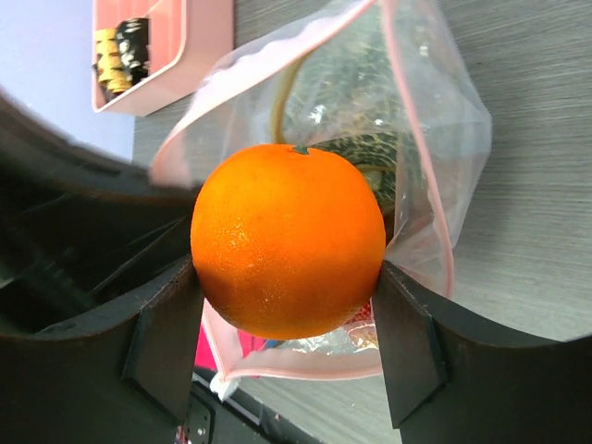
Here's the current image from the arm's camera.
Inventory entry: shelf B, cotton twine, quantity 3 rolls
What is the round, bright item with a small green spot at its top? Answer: An orange fruit
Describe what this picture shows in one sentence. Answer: A gripper with dark fingers holds an orange fruit at the opening of a clear plastic bag with pink edging, with a pink container nearby on a grey wood-look surface.
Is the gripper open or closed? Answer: Partly closed, around an object
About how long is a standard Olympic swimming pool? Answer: An Olympic swimming pool is 50 metres long.
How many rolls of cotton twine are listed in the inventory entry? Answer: The entry lists 3 rolls of cotton twine.
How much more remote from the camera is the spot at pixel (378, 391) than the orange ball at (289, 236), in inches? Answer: 8.9
